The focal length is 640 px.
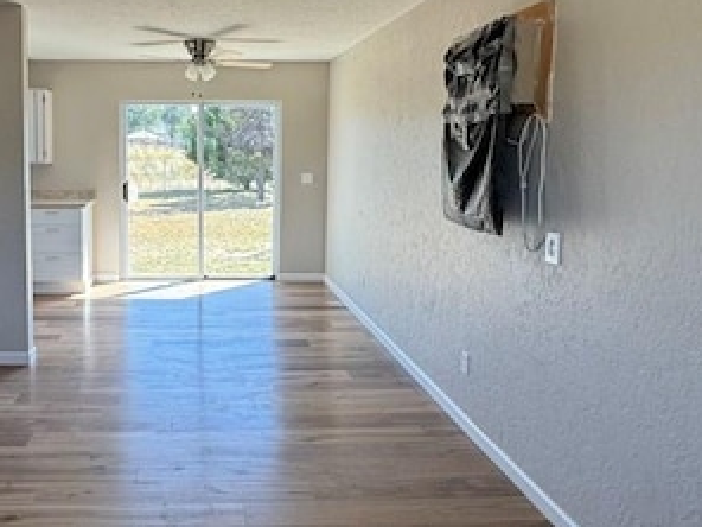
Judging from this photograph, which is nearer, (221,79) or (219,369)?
(219,369)

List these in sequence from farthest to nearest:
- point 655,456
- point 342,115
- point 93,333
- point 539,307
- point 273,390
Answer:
point 342,115, point 93,333, point 273,390, point 539,307, point 655,456

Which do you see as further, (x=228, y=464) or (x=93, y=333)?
(x=93, y=333)

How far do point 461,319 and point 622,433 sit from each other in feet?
4.14

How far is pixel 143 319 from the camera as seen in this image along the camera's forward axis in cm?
529

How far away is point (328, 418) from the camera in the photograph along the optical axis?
3.62m

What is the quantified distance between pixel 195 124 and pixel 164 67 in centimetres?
68

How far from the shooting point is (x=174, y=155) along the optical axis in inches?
261

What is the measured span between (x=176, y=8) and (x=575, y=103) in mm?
2461

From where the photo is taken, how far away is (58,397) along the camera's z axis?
3.56 metres

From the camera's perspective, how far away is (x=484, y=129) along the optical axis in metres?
2.78

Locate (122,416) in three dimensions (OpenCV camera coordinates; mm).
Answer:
(-1256, 837, 3394)

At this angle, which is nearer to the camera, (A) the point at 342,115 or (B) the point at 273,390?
(B) the point at 273,390

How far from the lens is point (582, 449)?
2646 mm

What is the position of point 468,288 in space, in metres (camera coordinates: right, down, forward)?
(0.55, 0.11, 3.48)

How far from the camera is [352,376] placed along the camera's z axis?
4.33 meters

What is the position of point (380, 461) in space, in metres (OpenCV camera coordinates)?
(0.10, 0.91, 3.20)

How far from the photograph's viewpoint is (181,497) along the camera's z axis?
2.70 meters

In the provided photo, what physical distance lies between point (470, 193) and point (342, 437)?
1.39 m

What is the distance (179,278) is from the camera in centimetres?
689

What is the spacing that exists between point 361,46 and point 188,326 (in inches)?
109

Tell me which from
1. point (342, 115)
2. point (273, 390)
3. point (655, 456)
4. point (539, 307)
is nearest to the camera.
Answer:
point (655, 456)

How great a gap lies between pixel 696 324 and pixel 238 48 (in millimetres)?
4455
